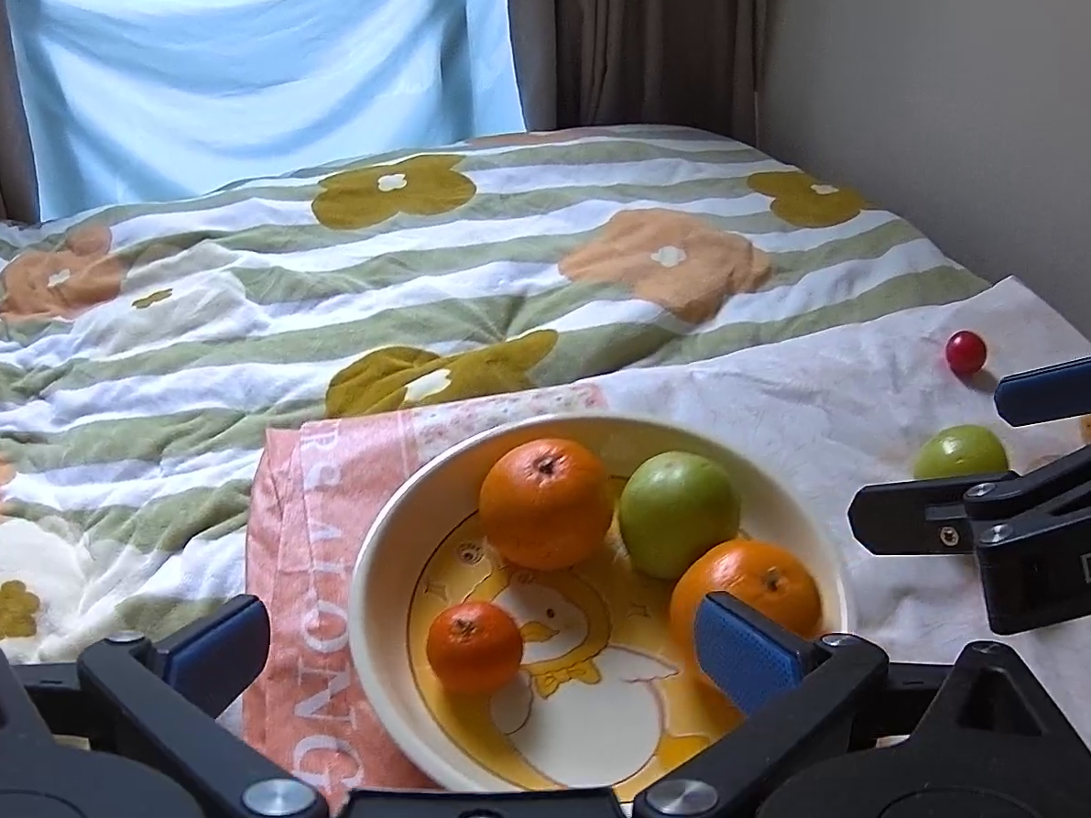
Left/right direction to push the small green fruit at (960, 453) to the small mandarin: left.
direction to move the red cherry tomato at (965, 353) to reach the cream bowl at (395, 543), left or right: left
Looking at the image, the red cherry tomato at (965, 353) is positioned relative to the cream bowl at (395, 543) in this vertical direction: up.
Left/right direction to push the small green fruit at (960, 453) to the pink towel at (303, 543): left.
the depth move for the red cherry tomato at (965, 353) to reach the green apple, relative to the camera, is closer
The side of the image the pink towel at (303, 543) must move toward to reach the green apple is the right.
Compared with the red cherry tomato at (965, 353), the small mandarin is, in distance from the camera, closer.
